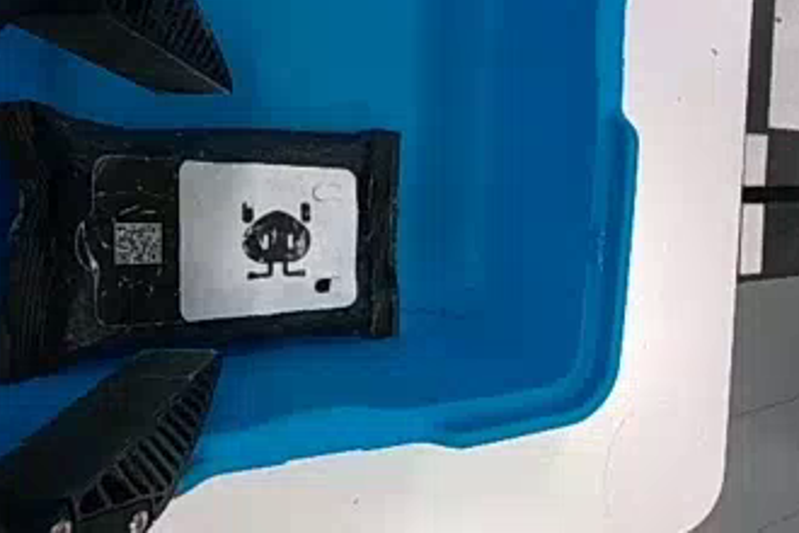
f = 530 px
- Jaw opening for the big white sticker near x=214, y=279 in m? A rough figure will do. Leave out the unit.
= 0.06
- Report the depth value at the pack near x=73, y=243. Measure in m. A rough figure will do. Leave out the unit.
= 0.17
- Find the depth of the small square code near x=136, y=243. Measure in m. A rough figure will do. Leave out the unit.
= 0.17
